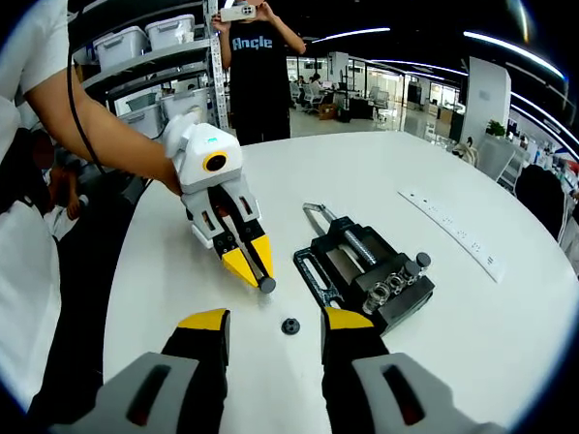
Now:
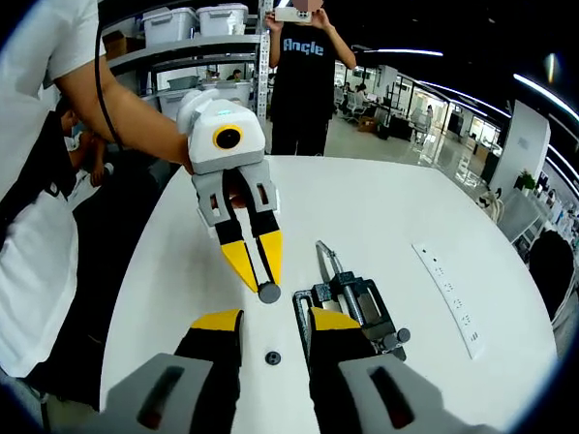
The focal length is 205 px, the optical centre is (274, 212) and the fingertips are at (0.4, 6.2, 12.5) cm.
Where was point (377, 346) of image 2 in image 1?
[401, 277]
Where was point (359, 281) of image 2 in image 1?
[358, 227]
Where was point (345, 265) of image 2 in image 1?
[337, 214]
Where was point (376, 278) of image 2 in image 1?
[373, 224]
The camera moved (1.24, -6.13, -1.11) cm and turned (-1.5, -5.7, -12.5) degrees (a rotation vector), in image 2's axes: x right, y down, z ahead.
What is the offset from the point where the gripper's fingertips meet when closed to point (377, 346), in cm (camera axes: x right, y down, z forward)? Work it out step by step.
Same point in image 1: (401, 277)
Lens distortion: too large to triangulate
Depth by eye ≈ 17.1 cm
Right of the camera ≈ 11.5 cm
Down from the camera ≈ 15.0 cm
Offset = (right, down, depth) − fingertips = (11.5, 15.0, 17.1) − (0.4, 6.2, 12.5) = (11.1, 8.8, 4.6) cm
Is that point where the fingertips would close? no
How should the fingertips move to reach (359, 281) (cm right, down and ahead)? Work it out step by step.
Same point in image 1: (358, 227)
Lens distortion: too large to triangulate
Depth by eye ≈ 27.9 cm
Right of the camera ≈ 12.9 cm
Down from the camera ≈ 10.4 cm
Offset = (right, down, depth) − fingertips = (12.9, 10.4, 27.9) − (0.4, 6.2, 12.5) = (12.5, 4.2, 15.4) cm
Is that point where the fingertips would close? no
